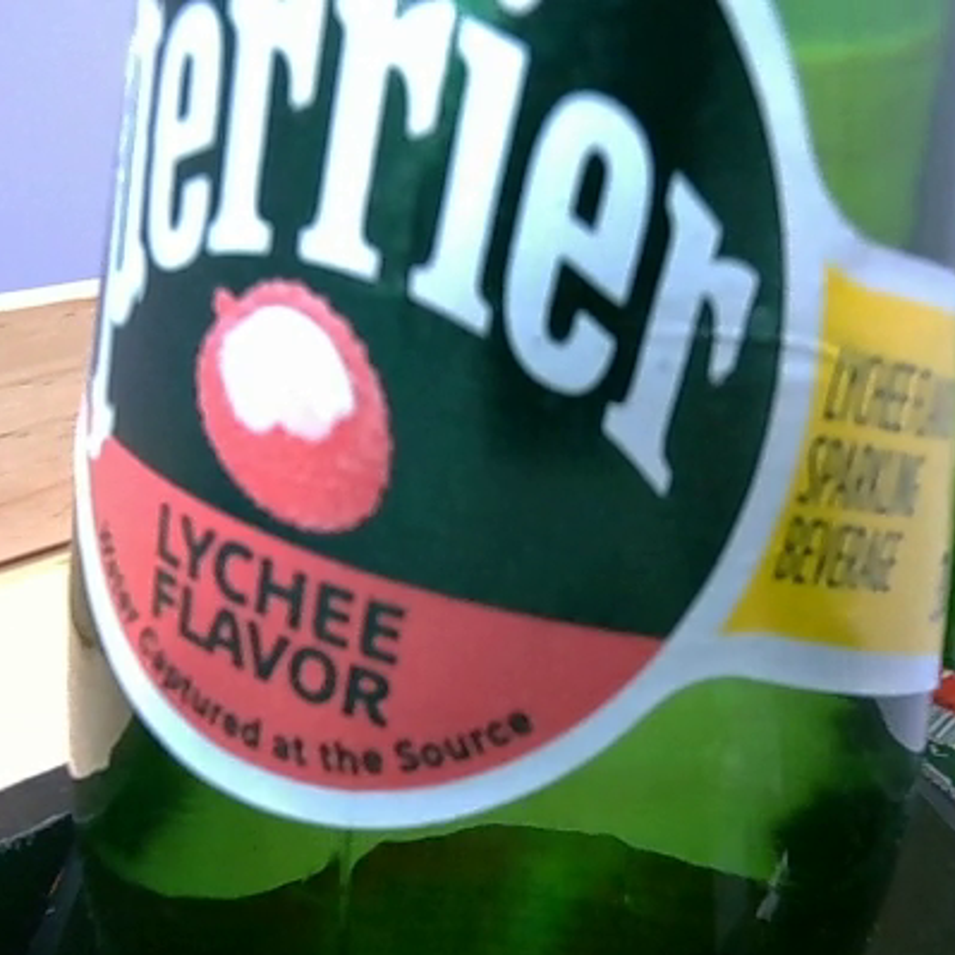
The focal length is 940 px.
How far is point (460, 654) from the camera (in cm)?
6.0
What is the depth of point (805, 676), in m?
0.07
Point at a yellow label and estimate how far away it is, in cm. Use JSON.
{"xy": [850, 573], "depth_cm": 6.7}
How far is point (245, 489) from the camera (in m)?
0.06
